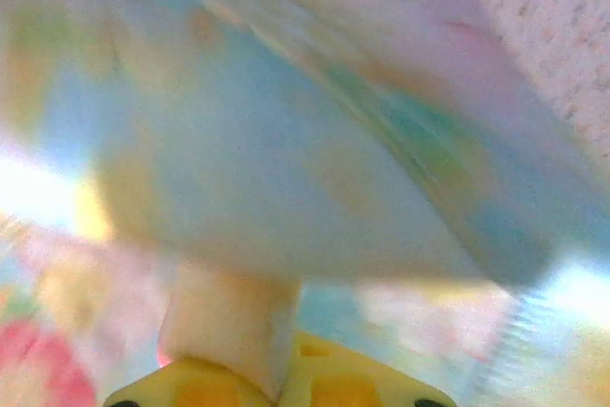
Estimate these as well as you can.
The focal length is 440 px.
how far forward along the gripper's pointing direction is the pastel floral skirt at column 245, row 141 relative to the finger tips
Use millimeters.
about 64 mm
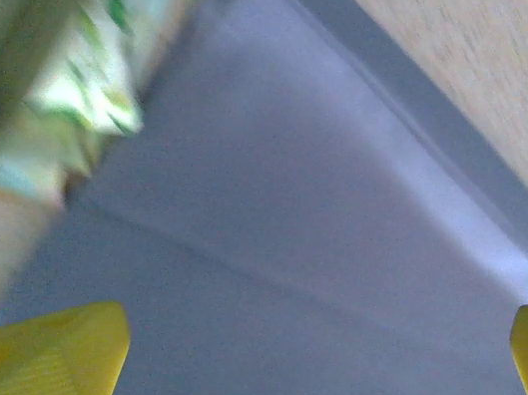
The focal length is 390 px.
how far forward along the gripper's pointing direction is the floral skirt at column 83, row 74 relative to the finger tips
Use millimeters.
about 55 mm
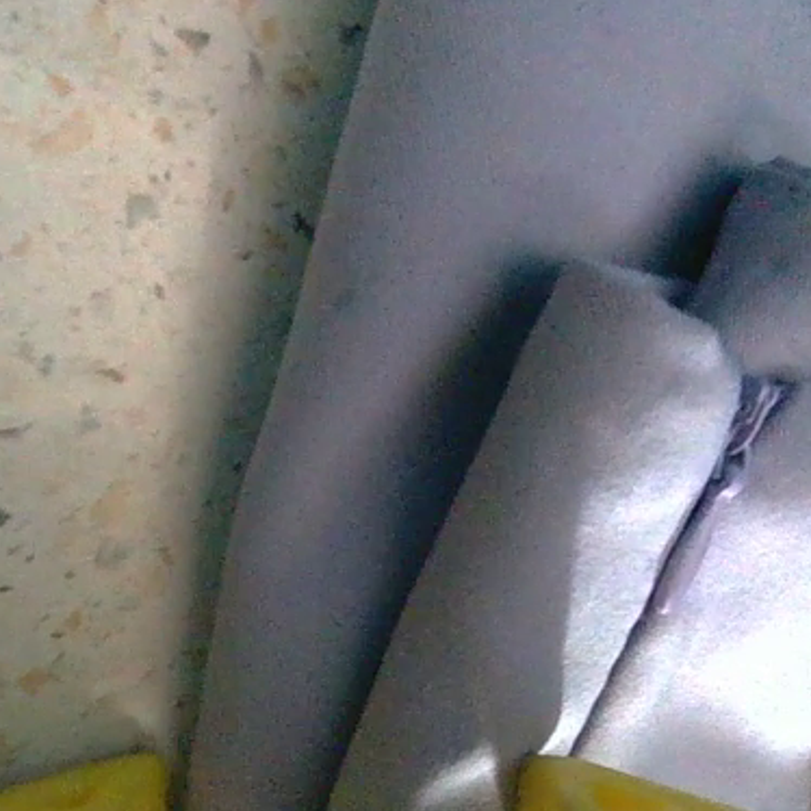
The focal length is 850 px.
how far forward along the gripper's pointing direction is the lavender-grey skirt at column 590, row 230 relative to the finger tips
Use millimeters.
about 22 mm
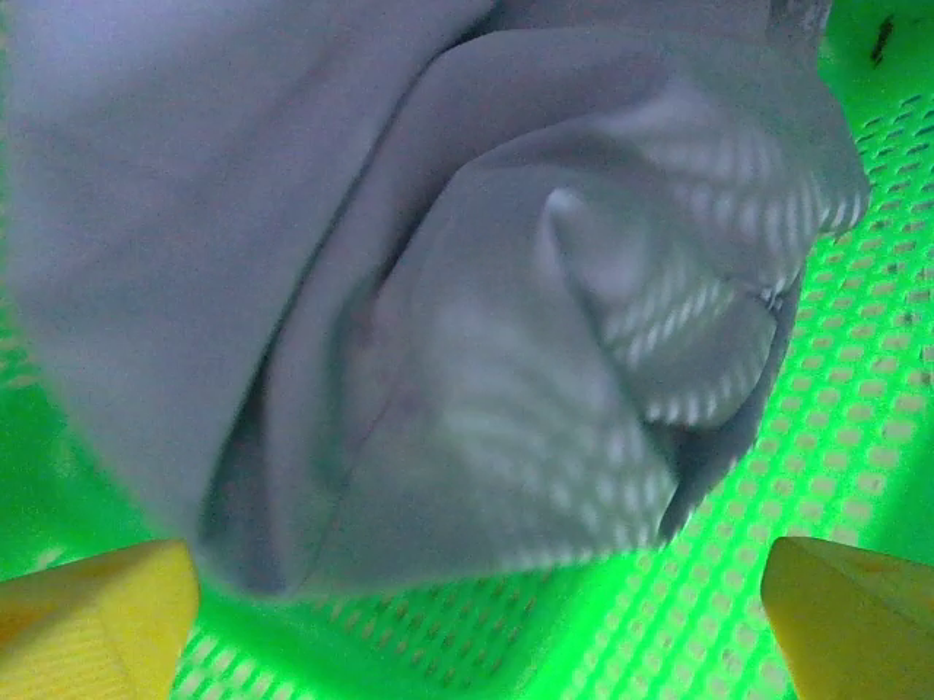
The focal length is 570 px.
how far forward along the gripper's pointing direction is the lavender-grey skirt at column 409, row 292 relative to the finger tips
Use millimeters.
about 80 mm
